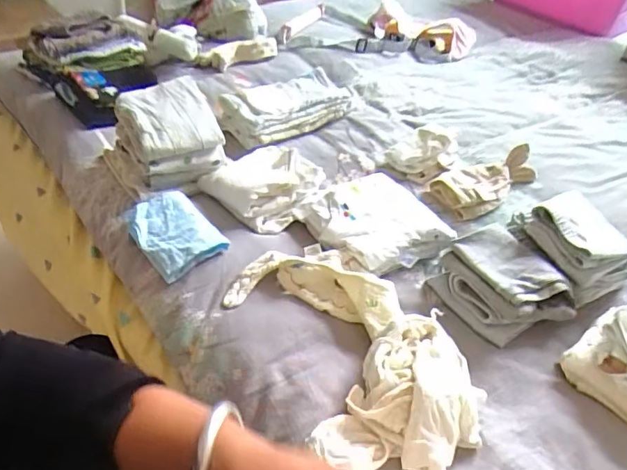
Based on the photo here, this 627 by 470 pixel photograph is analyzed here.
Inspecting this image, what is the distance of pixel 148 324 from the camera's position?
1.876 feet

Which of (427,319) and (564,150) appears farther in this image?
(564,150)

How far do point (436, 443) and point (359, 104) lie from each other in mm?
662

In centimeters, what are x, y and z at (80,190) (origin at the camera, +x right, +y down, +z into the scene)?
(-33.6, -6.5, 69.7)

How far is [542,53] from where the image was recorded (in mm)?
1477

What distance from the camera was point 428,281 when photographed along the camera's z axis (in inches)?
24.97

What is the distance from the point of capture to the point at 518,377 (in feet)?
1.810

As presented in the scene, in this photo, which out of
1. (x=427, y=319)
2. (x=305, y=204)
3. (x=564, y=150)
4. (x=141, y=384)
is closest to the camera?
(x=141, y=384)

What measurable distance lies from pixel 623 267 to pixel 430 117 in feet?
1.513

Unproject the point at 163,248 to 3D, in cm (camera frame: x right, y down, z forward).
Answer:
(-18.1, 1.6, 58.7)

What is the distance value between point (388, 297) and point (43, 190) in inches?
22.56

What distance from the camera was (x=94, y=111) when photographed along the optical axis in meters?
0.783

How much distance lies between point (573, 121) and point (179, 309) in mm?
922

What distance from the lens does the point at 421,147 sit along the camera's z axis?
79.7cm

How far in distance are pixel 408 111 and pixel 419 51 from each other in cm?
49.8

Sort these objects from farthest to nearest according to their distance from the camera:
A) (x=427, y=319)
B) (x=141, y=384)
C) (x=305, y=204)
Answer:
(x=305, y=204) > (x=427, y=319) > (x=141, y=384)

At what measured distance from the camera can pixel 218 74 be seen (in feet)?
2.988

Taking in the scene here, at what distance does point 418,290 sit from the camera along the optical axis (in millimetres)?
621

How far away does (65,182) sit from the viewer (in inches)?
28.38

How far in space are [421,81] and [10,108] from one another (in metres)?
0.891

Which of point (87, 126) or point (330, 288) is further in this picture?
point (87, 126)

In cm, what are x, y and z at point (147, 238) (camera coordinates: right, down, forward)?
(-20.9, 0.5, 61.2)
